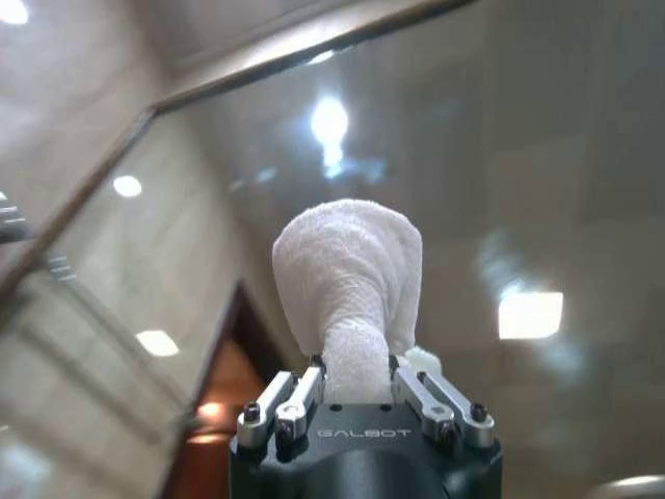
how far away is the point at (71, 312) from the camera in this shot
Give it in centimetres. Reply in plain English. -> 82.2 centimeters.
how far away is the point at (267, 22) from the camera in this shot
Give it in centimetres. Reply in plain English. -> 109.1 centimeters.
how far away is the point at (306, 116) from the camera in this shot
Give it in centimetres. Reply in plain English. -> 123.8 centimeters.
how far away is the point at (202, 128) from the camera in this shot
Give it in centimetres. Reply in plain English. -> 134.3 centimeters.
